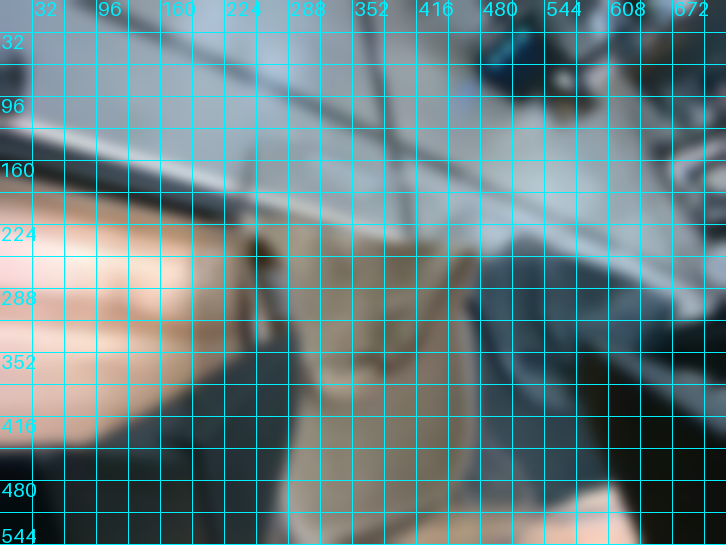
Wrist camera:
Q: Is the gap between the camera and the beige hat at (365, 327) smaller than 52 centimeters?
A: yes
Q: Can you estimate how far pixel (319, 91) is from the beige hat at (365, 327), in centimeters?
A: about 204.2 centimeters
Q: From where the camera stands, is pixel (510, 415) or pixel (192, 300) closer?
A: pixel (192, 300)
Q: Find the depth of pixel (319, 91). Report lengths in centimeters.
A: about 223.5 centimeters
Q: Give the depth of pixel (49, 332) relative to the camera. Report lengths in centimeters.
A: about 29.2 centimeters
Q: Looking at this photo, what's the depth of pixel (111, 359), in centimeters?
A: about 30.3 centimeters
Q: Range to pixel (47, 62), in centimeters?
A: about 146.2 centimeters
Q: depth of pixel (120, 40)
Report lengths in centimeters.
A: about 166.9 centimeters
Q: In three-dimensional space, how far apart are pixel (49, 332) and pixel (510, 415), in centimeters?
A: about 36.4 centimeters
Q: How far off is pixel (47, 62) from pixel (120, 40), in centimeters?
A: about 28.2 centimeters
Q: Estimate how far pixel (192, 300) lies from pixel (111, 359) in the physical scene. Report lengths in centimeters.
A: about 6.6 centimeters
